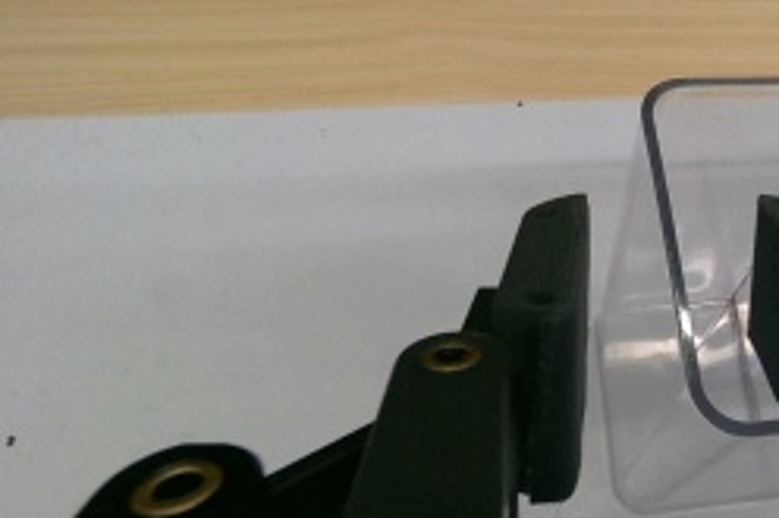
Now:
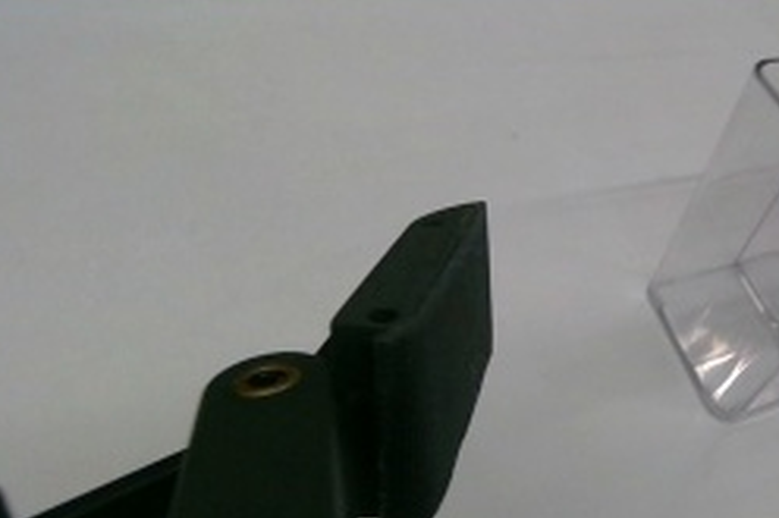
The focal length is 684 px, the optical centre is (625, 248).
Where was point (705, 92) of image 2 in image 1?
out of view
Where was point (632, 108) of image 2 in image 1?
out of view
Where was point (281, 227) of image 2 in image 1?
out of view
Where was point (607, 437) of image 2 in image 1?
out of view
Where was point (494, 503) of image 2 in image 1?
out of view
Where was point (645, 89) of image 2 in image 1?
out of view
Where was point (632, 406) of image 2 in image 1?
out of view
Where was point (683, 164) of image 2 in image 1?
out of view
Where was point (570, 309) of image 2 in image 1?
out of view
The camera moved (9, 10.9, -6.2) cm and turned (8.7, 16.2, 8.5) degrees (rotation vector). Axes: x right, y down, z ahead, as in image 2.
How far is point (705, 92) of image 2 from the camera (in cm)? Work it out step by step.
In image 1: out of view, so can't triangulate
Depth ≈ 33.9 cm
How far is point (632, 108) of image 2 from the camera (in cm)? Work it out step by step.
In image 1: out of view, so can't triangulate
Depth ≈ 31.6 cm
